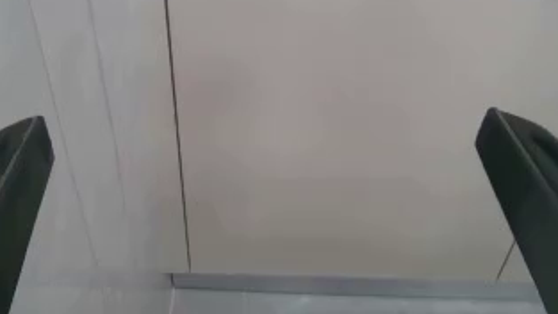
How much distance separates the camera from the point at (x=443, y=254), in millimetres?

741 millimetres.

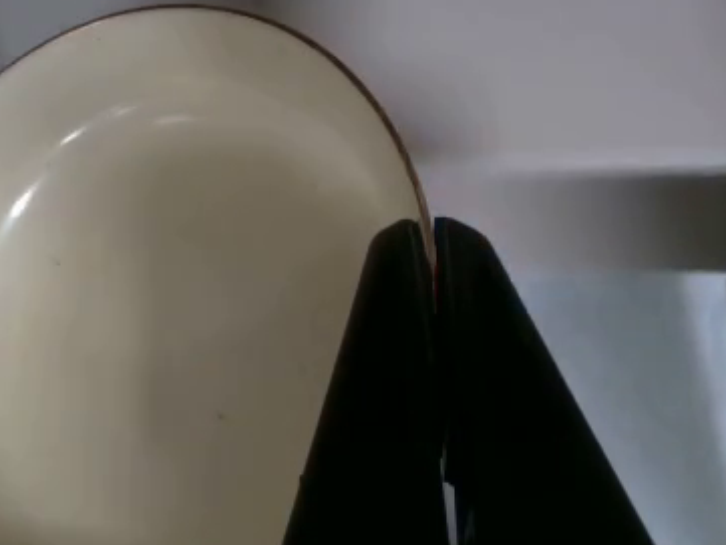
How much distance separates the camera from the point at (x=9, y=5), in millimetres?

311 millimetres.

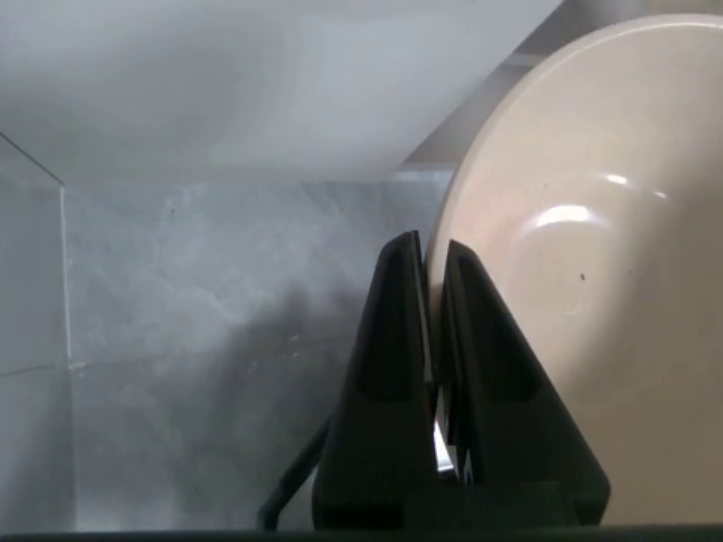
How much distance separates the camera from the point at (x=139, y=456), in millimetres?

678 millimetres.

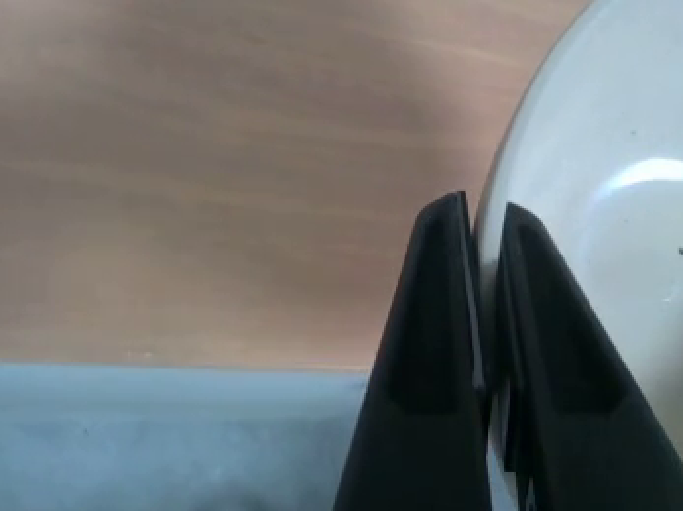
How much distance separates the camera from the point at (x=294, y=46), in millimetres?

253 millimetres.

